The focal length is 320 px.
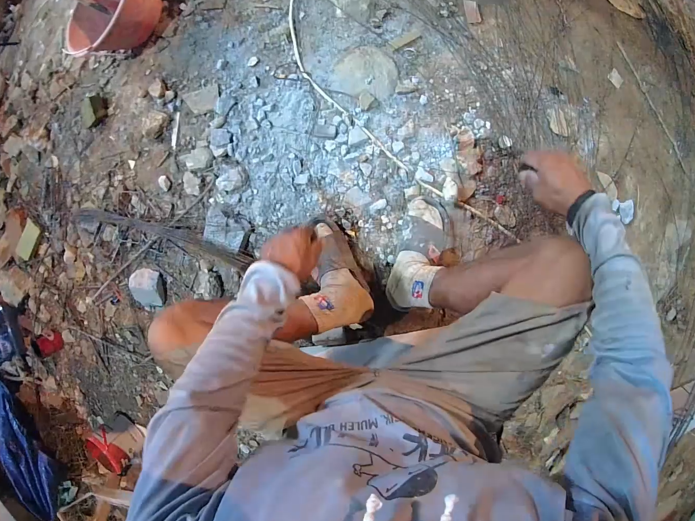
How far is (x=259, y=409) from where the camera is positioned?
16.72 inches

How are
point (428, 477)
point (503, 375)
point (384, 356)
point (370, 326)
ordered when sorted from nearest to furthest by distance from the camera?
point (428, 477)
point (503, 375)
point (384, 356)
point (370, 326)

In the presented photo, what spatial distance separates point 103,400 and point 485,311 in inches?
54.22

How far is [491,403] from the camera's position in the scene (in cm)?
37.4

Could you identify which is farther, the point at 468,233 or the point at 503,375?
the point at 468,233

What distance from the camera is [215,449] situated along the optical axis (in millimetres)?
242

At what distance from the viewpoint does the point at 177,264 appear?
766 millimetres

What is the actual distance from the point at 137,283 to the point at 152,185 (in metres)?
0.277

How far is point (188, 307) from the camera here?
0.454m

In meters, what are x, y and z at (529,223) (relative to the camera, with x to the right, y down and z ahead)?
(0.431, -0.086, 0.665)

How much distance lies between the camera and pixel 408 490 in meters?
0.188

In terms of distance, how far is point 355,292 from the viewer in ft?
2.082

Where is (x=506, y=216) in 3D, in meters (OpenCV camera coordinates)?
(0.370, -0.101, 0.672)

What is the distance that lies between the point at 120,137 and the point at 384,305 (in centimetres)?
87.6

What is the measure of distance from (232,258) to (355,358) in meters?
0.361

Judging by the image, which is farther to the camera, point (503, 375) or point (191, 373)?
point (503, 375)

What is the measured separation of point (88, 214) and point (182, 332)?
27.87 inches

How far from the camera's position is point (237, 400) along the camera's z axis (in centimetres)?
33.3

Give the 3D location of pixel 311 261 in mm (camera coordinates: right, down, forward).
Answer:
(-54, 2, 478)

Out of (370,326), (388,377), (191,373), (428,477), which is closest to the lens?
(428,477)

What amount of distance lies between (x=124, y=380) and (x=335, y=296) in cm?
89.4

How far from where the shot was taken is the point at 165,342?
40.3 centimetres
